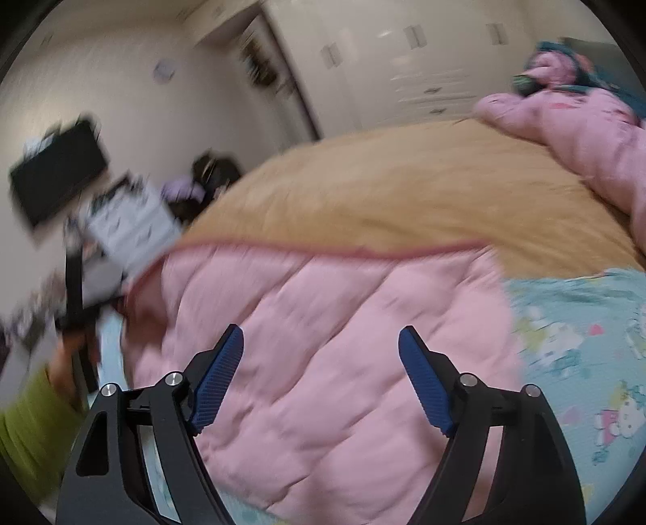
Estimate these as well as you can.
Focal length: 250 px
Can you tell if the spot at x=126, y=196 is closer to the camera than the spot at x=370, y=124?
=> yes
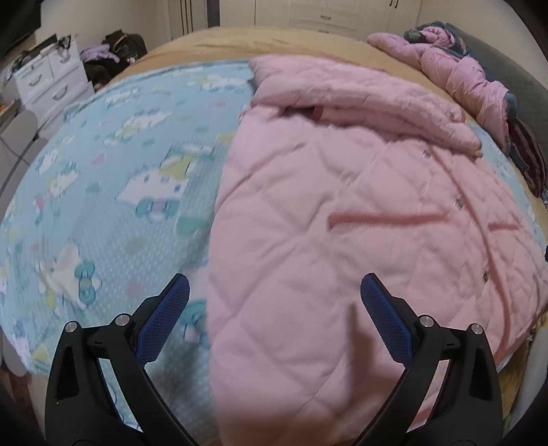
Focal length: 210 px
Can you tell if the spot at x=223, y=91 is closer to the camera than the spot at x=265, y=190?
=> no
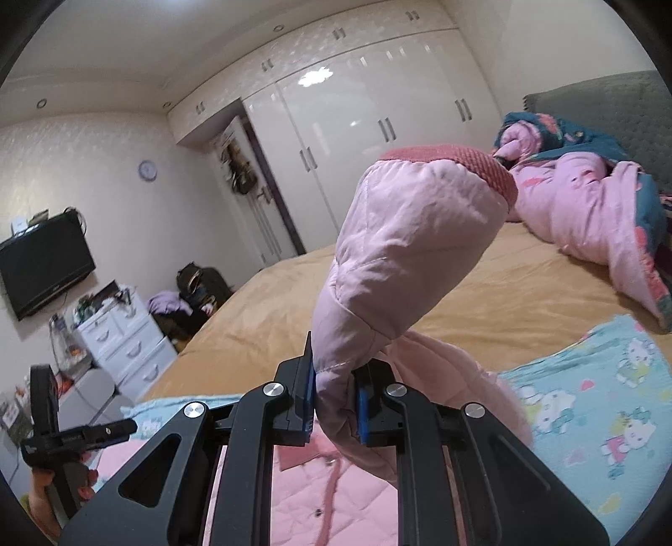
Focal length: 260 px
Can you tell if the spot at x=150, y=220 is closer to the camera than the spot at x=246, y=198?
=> yes
